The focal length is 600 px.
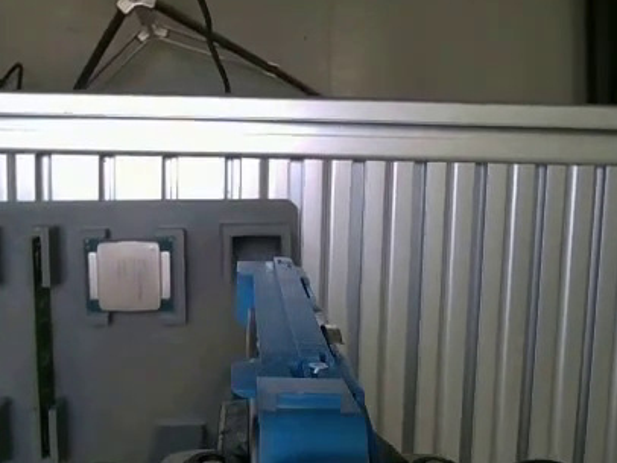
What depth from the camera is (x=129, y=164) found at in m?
0.368

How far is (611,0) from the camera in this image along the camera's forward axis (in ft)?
3.945

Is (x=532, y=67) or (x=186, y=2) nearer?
(x=186, y=2)

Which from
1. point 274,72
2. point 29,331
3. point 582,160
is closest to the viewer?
point 29,331

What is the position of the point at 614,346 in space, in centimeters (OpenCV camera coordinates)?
(20.6, 7.9, 42.8)

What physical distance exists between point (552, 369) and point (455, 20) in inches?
38.35

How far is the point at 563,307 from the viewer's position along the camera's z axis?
0.420 meters

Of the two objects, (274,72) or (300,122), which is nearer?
(300,122)

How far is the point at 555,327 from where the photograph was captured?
418 mm

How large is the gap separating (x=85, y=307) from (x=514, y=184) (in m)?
0.285

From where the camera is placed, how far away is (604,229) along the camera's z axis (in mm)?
420

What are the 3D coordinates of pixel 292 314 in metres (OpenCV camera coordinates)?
(-0.005, 0.025, 0.179)

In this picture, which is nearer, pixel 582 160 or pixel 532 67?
pixel 582 160

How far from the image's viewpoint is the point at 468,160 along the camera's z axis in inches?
15.90

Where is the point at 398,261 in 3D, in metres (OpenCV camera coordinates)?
(0.057, 0.020, 0.397)

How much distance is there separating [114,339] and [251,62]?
0.819 meters

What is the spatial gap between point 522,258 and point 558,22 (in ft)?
3.386

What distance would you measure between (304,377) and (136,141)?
0.270 metres

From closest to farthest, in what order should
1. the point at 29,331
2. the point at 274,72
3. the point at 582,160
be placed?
the point at 29,331 → the point at 582,160 → the point at 274,72

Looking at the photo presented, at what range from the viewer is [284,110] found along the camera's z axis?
382 millimetres

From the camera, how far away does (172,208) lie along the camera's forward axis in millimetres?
366

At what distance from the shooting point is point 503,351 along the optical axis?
1.359ft
